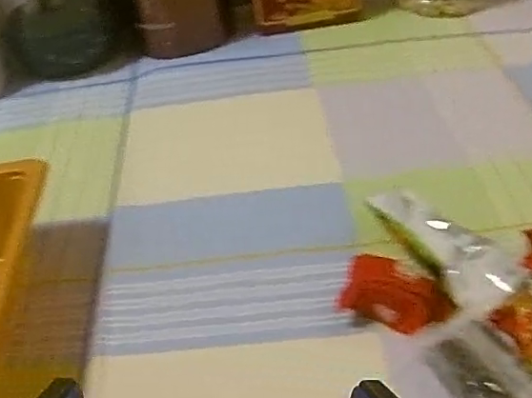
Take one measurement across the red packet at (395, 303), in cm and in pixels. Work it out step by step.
True size ≈ 3.4 cm
Endpoints: (386, 328), (407, 271)
Size in pixels = √((407 − 386)² + (328 − 271)²) = 61 px
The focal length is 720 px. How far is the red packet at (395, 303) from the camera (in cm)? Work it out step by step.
Distance from the camera = focal length × true size ÷ size in pixels = 720 × 3.4 ÷ 61 = 40.1 cm
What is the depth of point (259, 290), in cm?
43.9
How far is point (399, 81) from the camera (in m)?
0.607
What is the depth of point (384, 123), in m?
0.562
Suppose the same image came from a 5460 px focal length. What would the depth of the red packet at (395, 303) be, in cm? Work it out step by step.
Distance from the camera = focal length × true size ÷ size in pixels = 5460 × 3.4 ÷ 61 = 304.3 cm
